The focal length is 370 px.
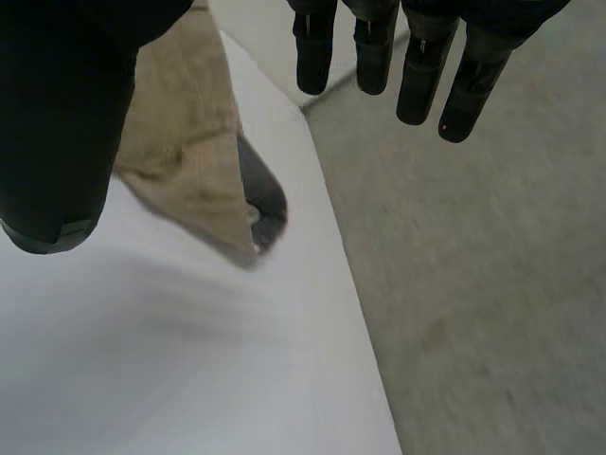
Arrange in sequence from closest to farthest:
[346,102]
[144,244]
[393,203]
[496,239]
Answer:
[144,244] < [496,239] < [393,203] < [346,102]

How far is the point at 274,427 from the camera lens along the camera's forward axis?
34.7cm

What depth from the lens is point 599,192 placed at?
1.644 feet

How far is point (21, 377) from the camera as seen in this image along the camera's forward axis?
0.208 meters

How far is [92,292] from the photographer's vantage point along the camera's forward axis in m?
0.264

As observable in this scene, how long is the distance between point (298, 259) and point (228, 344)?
21.4cm

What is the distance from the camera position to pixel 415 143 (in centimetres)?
70.4

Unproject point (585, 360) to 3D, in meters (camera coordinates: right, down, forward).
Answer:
(0.350, 0.167, 0.452)

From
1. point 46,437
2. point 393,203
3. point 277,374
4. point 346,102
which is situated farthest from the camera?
point 346,102

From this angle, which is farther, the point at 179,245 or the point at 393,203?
the point at 393,203

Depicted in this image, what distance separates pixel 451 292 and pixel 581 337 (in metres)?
0.168

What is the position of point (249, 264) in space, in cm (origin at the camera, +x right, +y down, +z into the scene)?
(-5.8, 4.7, 43.5)

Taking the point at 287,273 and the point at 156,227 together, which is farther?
the point at 287,273

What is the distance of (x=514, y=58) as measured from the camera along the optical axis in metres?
0.640

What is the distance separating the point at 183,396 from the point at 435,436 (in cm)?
40.2

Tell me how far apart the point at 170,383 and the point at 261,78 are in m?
0.651

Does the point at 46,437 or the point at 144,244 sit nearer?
the point at 46,437

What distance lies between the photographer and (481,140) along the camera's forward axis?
627 millimetres

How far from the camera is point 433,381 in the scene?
0.546 metres

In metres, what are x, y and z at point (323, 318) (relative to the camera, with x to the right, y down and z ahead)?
(0.033, 0.131, 0.523)

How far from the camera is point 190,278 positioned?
34.9 centimetres

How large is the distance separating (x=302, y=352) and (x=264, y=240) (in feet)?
0.481

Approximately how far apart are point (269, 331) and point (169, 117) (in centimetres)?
24.1
